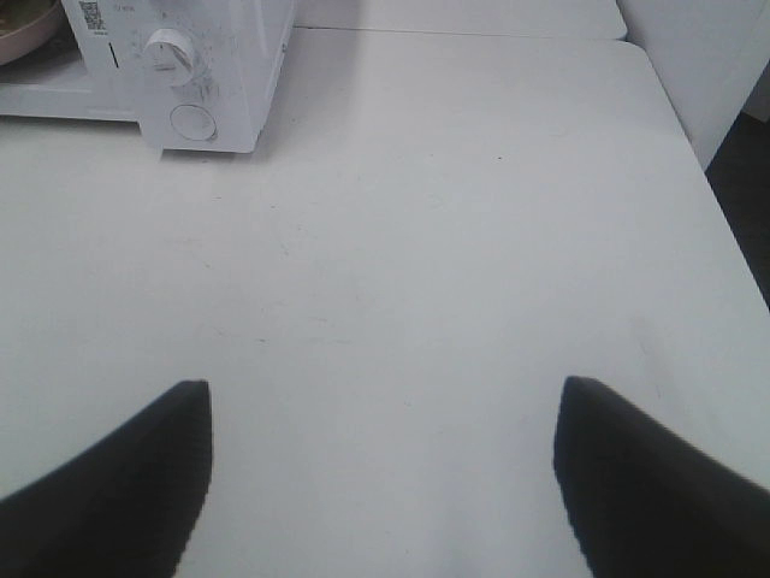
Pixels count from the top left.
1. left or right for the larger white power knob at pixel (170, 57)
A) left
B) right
A
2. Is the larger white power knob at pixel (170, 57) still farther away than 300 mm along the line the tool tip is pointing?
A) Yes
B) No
A
